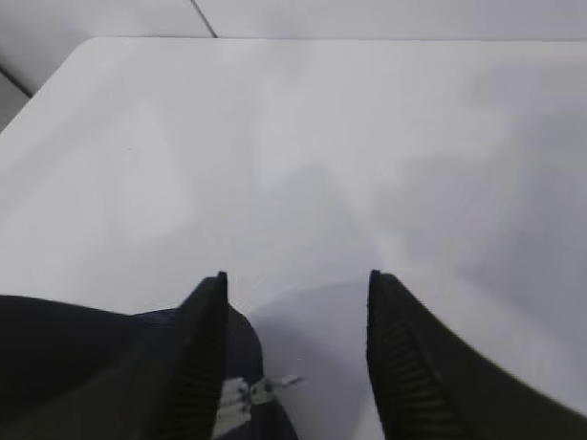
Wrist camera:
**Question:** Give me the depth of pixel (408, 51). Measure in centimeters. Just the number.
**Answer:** 39.7

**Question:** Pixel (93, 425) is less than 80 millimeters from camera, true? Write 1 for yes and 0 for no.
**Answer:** 1

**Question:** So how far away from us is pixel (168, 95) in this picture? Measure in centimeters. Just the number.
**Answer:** 51.8

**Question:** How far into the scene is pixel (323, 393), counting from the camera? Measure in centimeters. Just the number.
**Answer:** 28.2

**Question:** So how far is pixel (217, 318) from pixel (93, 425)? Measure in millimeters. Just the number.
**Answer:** 43

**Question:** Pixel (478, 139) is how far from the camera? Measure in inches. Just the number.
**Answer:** 12.8

